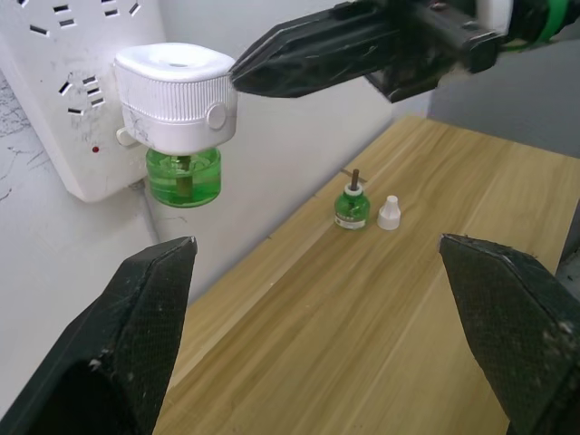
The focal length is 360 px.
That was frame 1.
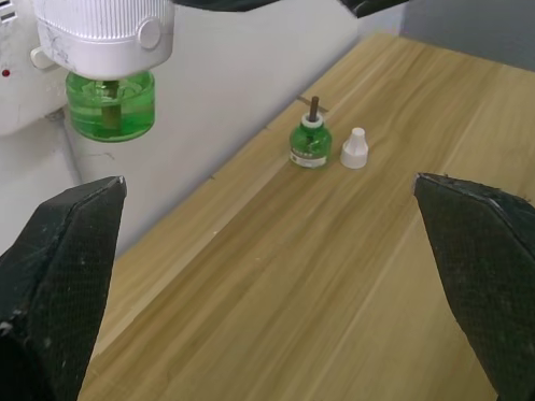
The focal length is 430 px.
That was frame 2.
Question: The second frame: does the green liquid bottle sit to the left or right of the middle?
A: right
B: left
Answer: B

